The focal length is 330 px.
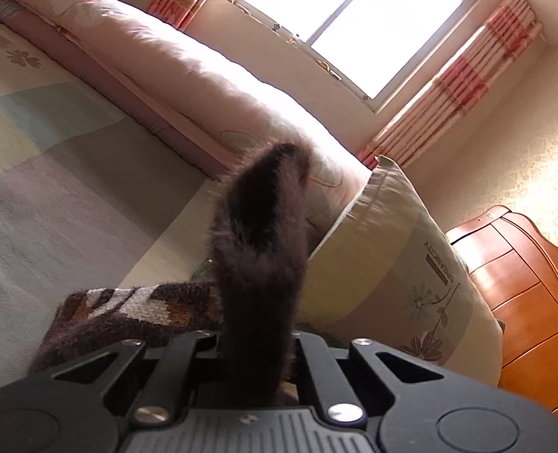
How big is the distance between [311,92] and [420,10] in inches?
42.92

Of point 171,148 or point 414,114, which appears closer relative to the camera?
point 171,148

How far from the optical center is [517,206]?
139.0 cm

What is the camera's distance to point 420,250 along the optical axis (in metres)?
0.553

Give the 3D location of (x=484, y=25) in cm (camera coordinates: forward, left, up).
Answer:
(166.8, -150.6, 143.5)

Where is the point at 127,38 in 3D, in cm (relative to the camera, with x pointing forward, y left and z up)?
(57.8, 31.9, 41.7)

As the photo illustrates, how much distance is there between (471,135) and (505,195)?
2.602 feet

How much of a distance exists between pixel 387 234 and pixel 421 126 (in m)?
1.846

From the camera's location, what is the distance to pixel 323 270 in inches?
20.82

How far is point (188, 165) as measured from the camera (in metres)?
0.678

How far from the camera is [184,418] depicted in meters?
0.057

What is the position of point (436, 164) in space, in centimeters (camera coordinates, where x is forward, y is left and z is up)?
(222.3, -117.3, 46.8)

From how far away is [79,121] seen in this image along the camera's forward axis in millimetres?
512

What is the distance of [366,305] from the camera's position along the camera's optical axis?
20.18 inches

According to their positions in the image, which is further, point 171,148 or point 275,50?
point 275,50

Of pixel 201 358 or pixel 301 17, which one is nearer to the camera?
pixel 201 358

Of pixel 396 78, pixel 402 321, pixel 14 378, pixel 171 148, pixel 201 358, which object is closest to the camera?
pixel 201 358

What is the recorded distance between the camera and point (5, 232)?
0.278m

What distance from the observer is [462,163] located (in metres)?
2.096

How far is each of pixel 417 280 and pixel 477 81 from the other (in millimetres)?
2102

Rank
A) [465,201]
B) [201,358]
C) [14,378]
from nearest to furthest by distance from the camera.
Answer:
[201,358] → [14,378] → [465,201]

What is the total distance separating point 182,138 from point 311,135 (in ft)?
0.926

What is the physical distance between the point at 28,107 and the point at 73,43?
27.0 cm
